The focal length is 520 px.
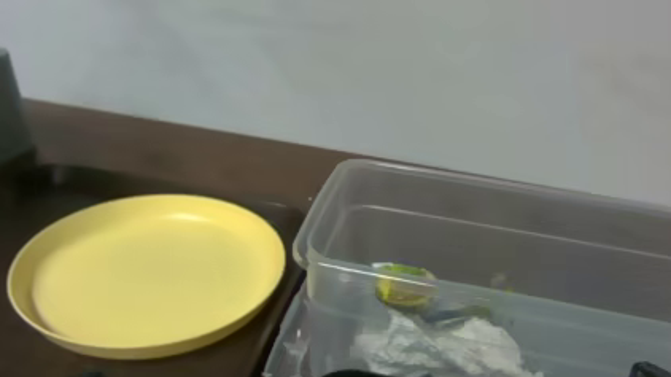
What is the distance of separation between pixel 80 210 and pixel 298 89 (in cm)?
28.0

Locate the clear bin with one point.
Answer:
(601, 283)

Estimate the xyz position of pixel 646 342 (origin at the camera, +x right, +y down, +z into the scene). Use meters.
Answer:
(0.155, 0.076, 0.244)

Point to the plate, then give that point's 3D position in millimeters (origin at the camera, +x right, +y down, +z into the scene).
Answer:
(148, 271), at (-139, 62, 388)

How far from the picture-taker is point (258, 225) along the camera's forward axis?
430 mm

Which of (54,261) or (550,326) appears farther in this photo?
(54,261)

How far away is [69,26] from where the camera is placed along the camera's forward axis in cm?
65.0

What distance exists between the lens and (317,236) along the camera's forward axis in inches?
11.14

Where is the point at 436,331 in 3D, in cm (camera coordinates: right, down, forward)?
(5.4, 7.7, 27.0)

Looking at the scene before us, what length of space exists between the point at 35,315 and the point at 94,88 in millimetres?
423

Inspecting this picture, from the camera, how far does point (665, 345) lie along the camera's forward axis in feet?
0.791

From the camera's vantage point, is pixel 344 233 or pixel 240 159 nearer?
pixel 344 233

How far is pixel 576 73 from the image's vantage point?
0.525 m

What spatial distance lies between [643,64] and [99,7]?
1.972ft

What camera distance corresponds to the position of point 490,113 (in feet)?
1.852

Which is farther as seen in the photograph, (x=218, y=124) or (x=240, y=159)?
(x=218, y=124)

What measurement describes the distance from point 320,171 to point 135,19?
283mm

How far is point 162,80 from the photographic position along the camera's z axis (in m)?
0.649

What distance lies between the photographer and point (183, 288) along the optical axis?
0.371 meters
